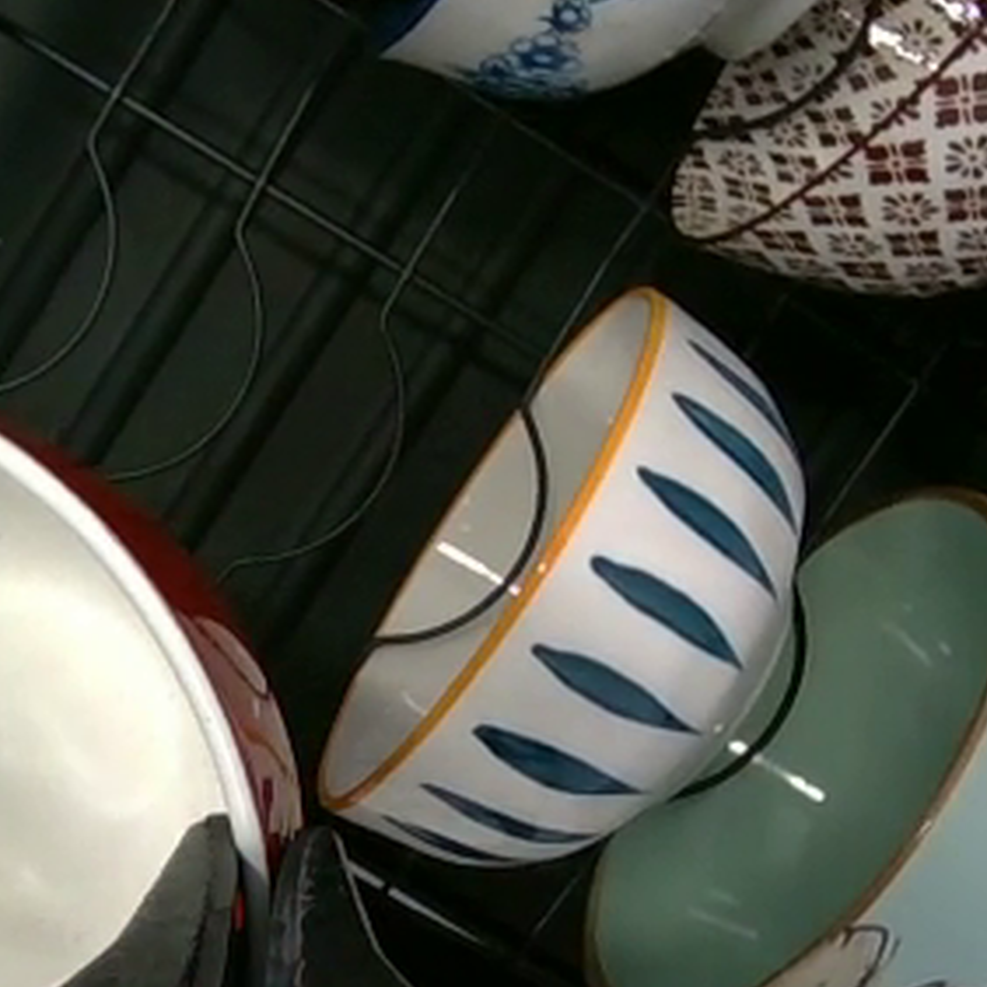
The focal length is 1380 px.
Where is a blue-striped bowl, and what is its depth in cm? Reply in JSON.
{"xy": [572, 603], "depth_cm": 20.5}
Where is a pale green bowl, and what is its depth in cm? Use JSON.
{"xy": [880, 775], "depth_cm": 27.8}
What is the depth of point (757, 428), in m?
0.222
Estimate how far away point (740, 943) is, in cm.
26.9
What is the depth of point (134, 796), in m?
0.194
